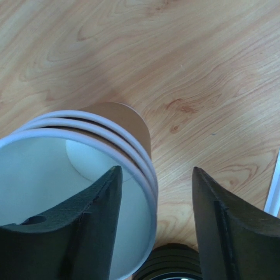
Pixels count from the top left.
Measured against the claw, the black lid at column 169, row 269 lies right.
